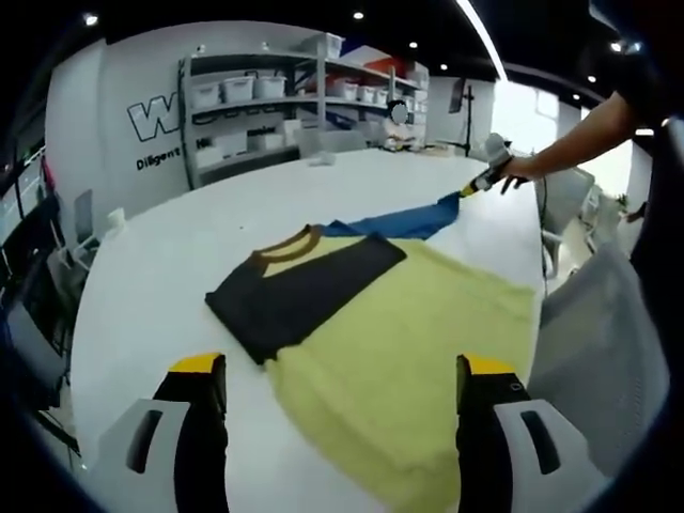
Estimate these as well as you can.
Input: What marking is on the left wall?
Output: large dark lettering
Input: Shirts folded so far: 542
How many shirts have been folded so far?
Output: 542 shirts
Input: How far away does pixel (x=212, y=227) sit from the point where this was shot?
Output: 491 millimeters
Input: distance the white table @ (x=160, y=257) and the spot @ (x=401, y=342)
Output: 505 millimeters
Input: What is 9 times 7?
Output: 63
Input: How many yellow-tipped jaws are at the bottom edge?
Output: two
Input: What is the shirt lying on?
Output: a white table
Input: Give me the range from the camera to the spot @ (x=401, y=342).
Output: 238 millimeters
